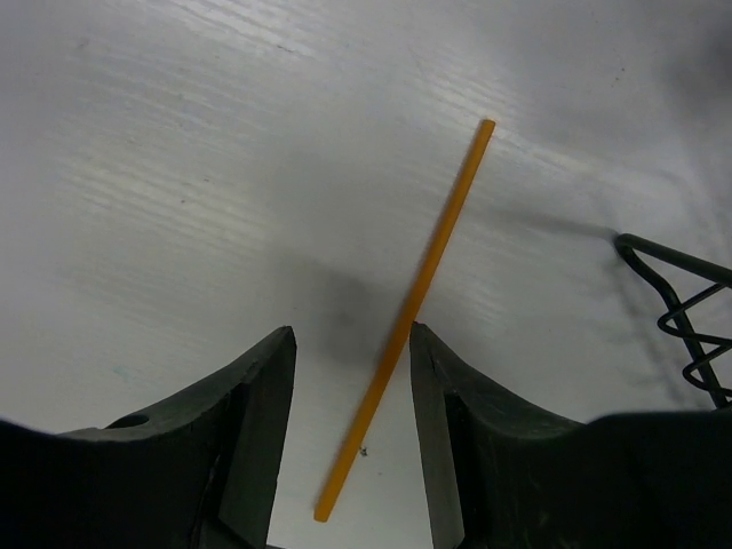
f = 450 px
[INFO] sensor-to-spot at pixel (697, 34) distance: 0.15 m
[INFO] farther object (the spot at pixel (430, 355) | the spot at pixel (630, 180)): The spot at pixel (630, 180)
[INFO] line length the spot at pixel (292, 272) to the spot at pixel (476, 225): 0.07 m
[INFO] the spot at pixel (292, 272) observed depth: 0.17 m
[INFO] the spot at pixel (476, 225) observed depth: 0.17 m
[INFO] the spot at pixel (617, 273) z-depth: 0.18 m
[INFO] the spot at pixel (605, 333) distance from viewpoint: 0.19 m
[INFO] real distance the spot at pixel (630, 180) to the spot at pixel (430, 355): 0.11 m
